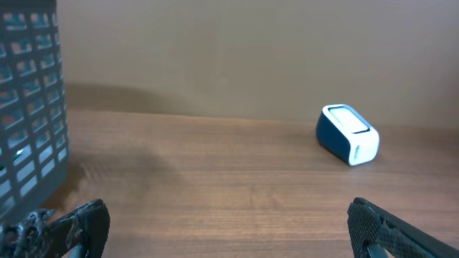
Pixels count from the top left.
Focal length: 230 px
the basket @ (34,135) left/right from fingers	left 24 centimetres
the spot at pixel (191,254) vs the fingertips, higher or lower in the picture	lower
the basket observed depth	28 centimetres
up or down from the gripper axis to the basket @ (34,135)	down
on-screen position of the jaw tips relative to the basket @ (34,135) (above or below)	below
